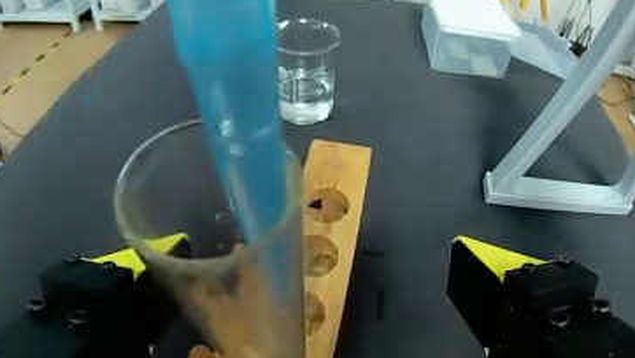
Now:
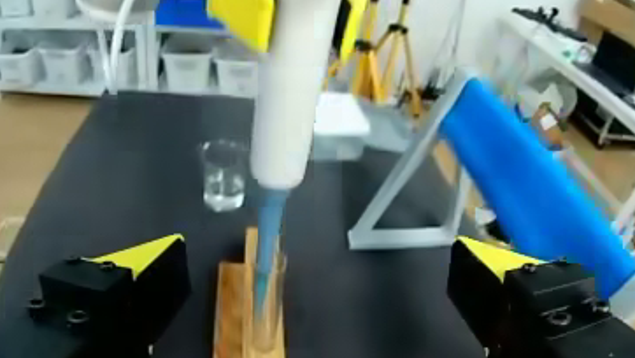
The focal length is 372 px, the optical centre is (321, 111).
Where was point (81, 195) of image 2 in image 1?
[114, 95]
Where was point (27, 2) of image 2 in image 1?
out of view
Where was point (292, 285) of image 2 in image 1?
[381, 244]
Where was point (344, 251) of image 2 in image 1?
[478, 203]
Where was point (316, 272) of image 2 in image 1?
[428, 235]
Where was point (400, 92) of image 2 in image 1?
hidden
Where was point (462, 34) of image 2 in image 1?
out of view
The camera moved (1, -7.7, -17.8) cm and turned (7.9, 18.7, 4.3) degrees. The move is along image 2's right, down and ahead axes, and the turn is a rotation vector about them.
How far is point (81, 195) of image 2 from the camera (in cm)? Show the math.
In image 1: (114, 95)
Lens distortion: too large to triangulate
Estimated depth ≈ 46.4 cm
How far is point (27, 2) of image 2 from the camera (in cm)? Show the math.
In image 1: out of view, so can't triangulate
Estimated depth ≈ 159.8 cm
